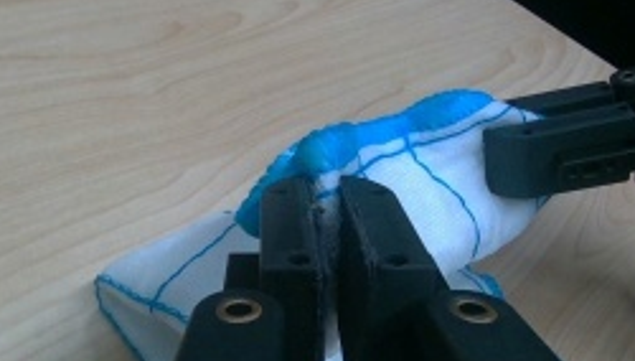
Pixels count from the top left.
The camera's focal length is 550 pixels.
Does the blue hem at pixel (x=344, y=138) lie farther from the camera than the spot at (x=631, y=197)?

no

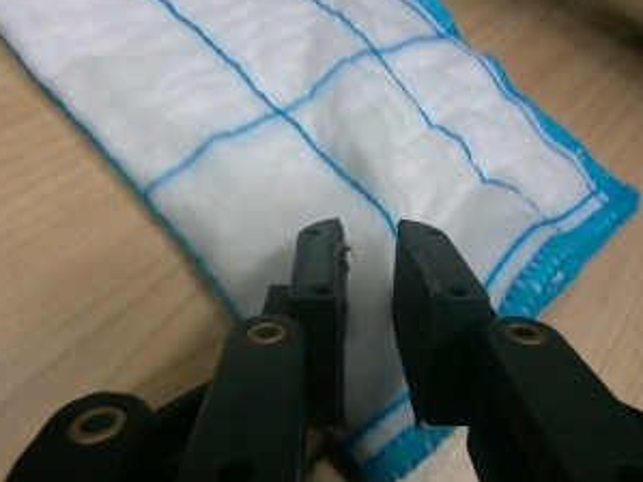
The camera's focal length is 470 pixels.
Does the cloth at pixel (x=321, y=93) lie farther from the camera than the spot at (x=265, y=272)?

yes

